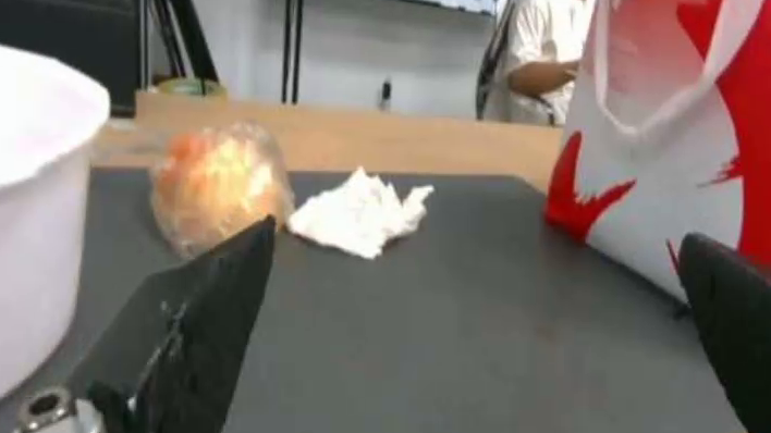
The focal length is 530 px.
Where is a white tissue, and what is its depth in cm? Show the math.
Pixel: (353, 218)
Opposite edges: (309, 199), (418, 227)
Apparent size = sqrt((418 - 309)^2 + (227 - 199)^2) = 113 px
Actual size: about 9.7 cm
Depth = focal length * actual size / apparent size = 530 * 9.7 / 113 = 45.5 cm
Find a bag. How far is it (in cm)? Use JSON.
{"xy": [762, 106], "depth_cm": 35.3}
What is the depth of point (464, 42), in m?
3.394
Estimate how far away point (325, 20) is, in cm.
294.3
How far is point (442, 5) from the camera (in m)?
3.084
